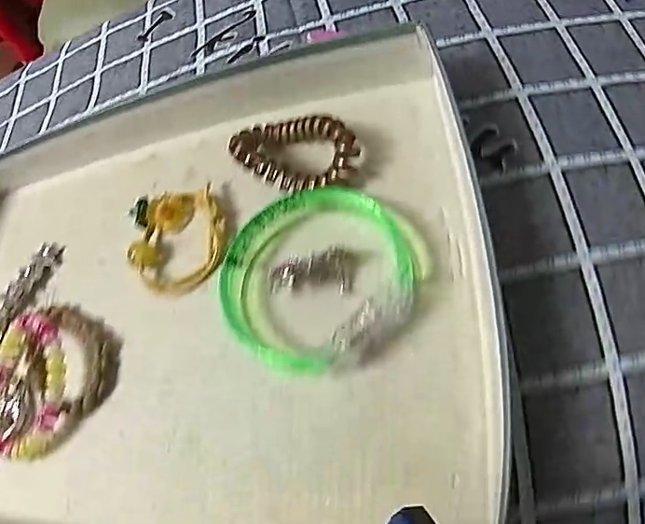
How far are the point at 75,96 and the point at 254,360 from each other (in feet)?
0.795

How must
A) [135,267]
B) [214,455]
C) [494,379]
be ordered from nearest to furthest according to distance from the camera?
[494,379] → [214,455] → [135,267]

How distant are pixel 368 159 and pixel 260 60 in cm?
6.8

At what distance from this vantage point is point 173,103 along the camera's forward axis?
0.276 metres

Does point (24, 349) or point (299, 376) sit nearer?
point (299, 376)

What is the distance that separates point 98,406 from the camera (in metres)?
0.235

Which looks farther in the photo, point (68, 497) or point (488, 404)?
point (68, 497)

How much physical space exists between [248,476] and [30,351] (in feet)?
0.433

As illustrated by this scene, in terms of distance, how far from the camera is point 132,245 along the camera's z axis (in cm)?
25.4

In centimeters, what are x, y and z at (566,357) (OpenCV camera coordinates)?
(9.0, 3.0, 19.4)

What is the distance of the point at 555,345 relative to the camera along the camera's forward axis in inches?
7.77

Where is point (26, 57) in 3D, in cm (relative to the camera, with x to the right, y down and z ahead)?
(-41.7, -32.7, 74.3)

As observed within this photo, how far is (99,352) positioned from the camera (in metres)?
0.241

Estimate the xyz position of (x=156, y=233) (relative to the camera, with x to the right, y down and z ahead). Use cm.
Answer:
(-7.8, -1.5, 26.6)

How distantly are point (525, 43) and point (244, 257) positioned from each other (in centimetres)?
17.8

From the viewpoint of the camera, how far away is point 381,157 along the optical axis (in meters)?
0.253

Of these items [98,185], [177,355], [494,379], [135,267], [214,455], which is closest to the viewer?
[494,379]

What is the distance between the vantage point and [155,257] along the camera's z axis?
0.257 metres

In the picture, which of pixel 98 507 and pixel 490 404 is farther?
pixel 98 507

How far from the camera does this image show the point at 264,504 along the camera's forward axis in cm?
19.8

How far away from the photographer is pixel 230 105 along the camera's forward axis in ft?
0.921

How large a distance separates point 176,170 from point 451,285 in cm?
15.1

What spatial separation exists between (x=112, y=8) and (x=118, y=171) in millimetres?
326
